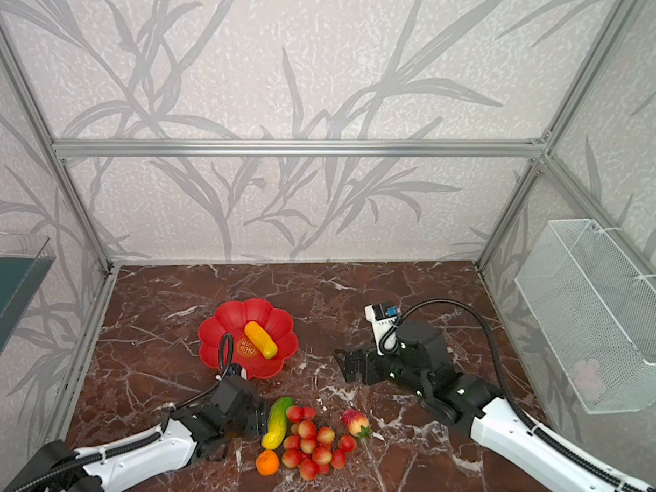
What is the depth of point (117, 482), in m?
0.485
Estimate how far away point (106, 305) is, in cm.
115.3
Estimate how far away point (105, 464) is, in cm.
47.6
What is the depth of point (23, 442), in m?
0.902
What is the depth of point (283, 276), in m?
1.214
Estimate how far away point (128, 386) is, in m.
0.971
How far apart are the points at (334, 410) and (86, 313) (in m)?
0.775
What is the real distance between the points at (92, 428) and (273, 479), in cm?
43.1
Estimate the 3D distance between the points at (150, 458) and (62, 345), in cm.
65.1
